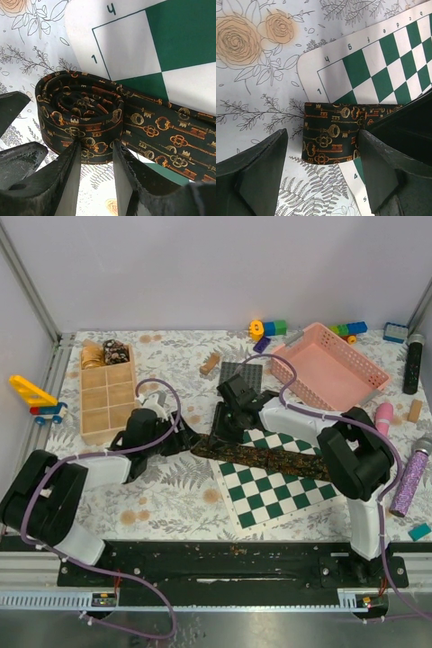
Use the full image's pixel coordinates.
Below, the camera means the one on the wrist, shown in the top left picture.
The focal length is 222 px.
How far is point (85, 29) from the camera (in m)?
0.146
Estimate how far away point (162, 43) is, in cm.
12.6
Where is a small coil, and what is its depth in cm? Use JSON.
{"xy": [81, 109], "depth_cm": 14.5}
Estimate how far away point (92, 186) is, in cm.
24.8
